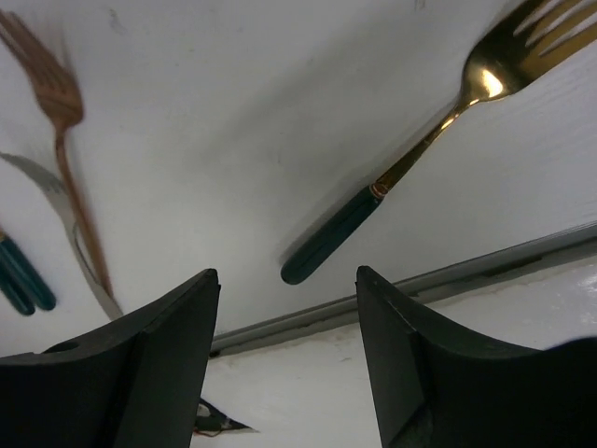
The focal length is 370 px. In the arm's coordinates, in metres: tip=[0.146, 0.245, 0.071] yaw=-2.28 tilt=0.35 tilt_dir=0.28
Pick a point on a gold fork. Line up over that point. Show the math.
Gold fork: at (54, 84)
Where the gripper would land: (318, 205)
Offset right in the picture ~ -0.128 m
Offset up in the picture ~ 0.054 m
Picture right, in the arm's axes = (cos(yaw), sin(yaw)) = (cos(-2.28), sin(-2.28)) = (-0.651, -0.759)
Picture up, in the arm's axes = (-sin(yaw), cos(yaw)) = (0.759, -0.651)
Move = offset right * picture right + offset up * picture up = -0.128 * (-0.651, -0.759) + 0.054 * (0.759, -0.651) = (0.124, 0.062) m
Goal = tip + move = (0.146, 0.245) + (0.124, 0.062) = (0.270, 0.307) m
Distance to move = sqrt(0.124**2 + 0.062**2) = 0.139 m
Lined up before moving (within 0.02 m)? 0.139 >= 0.02, so no
